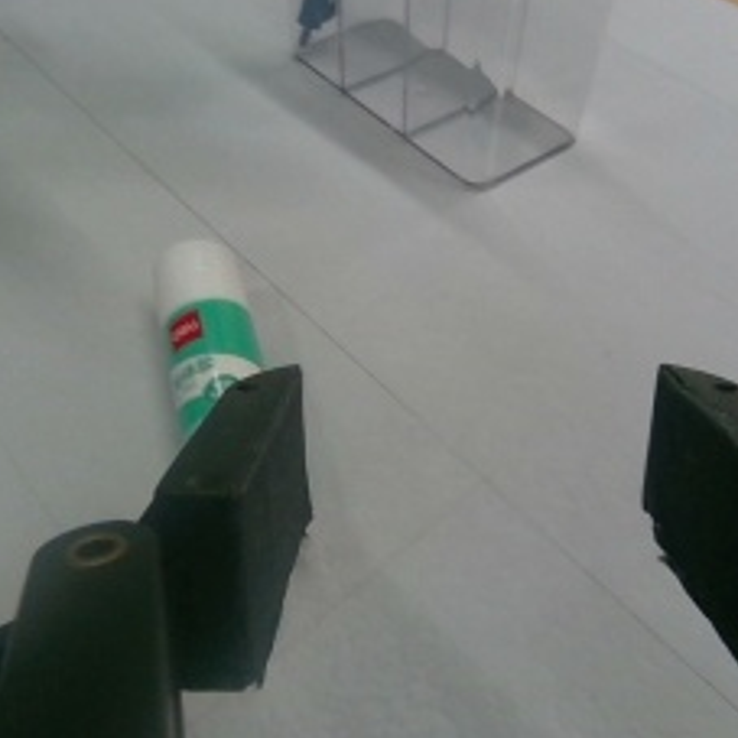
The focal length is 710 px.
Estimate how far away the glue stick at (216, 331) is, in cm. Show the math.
Physical span ~ 2.1 cm
Edges: (171, 341), (251, 325)
Span in the image = sqrt((251 - 171)**2 + (341 - 325)**2) = 82 px
Distance = focal length * physical span / span in the image = 710 * 2.1 / 82 = 18.2 cm
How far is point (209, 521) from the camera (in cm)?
7.1
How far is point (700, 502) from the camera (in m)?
0.09
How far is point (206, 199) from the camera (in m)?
0.26
